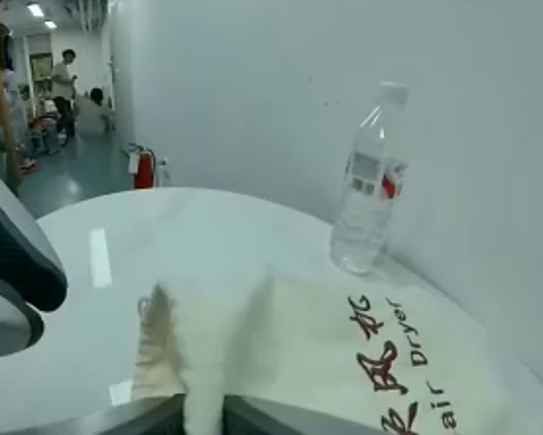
Which of point [69, 109] and point [166, 256] is the camera farther from? Answer in JSON.
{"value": "point [69, 109]"}

In this picture, how far from the camera is point [126, 93] (m)? Answer in JSON.
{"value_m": 2.46}

Which lies at a shorter distance from the camera: point [16, 20] or point [44, 201]? Answer in JSON.
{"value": "point [44, 201]"}

How much farther than point [69, 355] is point [172, 132] from the camera (m)? Answer in JSON.
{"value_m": 1.22}

